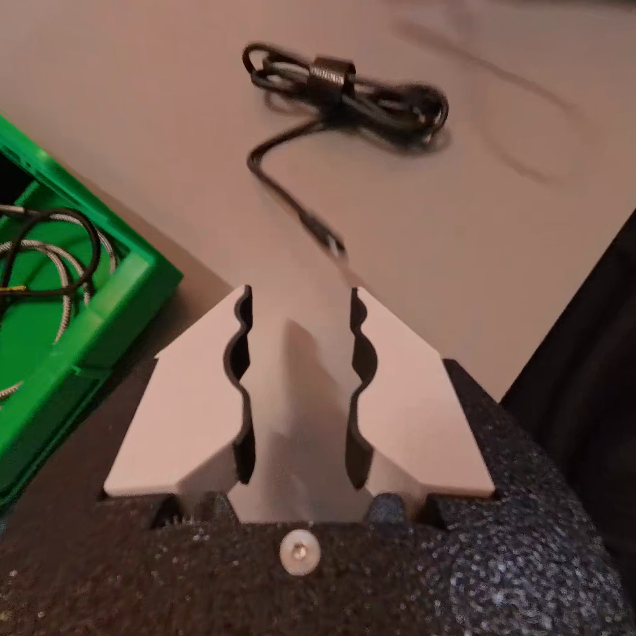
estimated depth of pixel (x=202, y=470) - 6.4cm
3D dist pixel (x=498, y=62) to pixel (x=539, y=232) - 11.6cm
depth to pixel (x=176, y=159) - 22.1cm
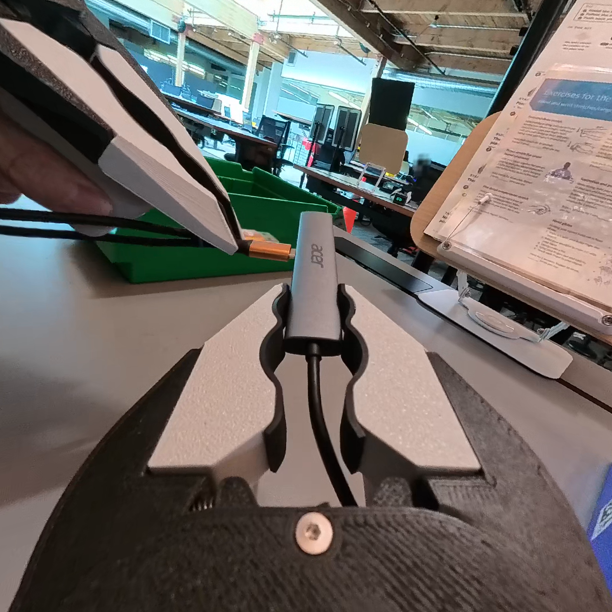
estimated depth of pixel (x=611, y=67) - 40.9cm
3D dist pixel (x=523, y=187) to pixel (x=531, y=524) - 47.8cm
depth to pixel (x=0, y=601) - 11.1cm
